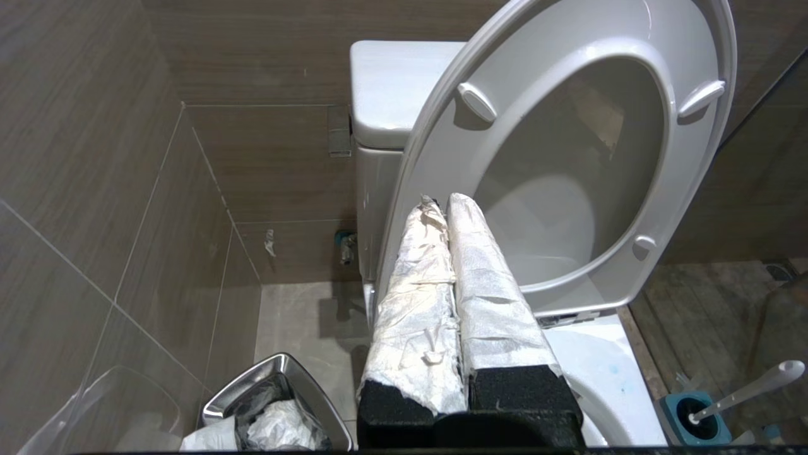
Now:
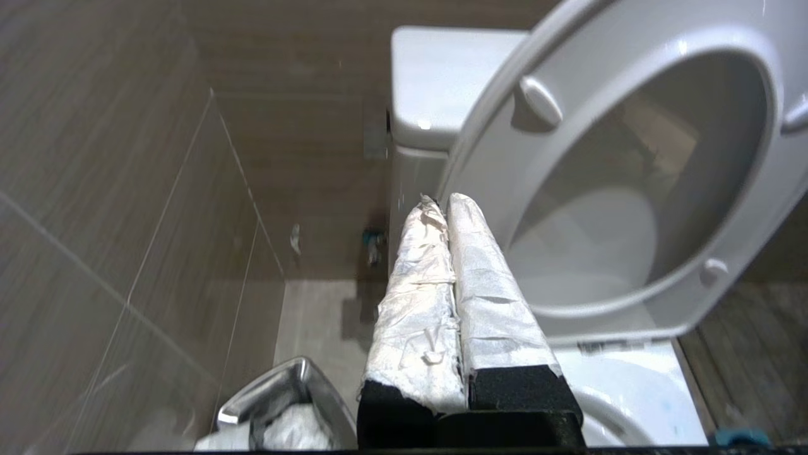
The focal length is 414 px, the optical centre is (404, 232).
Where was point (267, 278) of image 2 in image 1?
[244, 282]
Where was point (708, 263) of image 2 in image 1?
[637, 238]
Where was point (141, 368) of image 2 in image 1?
[129, 364]
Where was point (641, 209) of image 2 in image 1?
[576, 193]
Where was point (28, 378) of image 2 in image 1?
[30, 368]
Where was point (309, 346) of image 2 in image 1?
[288, 346]
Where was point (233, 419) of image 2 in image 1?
[218, 414]
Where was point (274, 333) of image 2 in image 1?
[253, 336]
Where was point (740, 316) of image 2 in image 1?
[688, 293]
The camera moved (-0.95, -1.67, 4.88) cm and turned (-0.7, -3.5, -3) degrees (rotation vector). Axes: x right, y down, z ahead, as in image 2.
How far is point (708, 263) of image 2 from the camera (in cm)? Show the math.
In image 1: (637, 238)
Lens distortion: small
Corrected for the turn = (637, 238) rotated by (0.7, 3.5, 3) degrees = (671, 246)
Parallax in x = 671 - 708 = -37 px
Pixels from centre = 671 - 404 = 267 px
Depth = (focal length * move right - pixels from centre * move ahead) / parallax = (414 * (-0.95) - 267 * 4.88) / (-37) = (-393.3 - 1302.96) / (-37) = -1696.26 / (-37) = 45.8 cm
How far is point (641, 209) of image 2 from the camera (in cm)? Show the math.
In image 1: (576, 193)
Lens distortion: small
Corrected for the turn = (576, 193) rotated by (0.7, 3.5, 3) degrees = (609, 197)
Parallax in x = 609 - 641 = -32 px
Pixels from centre = 609 - 404 = 205 px
Depth = (focal length * move right - pixels from centre * move ahead) / parallax = (414 * (-0.95) - 205 * 4.88) / (-32) = (-393.3 - 1000.4) / (-32) = -1393.7 / (-32) = 43.6 cm
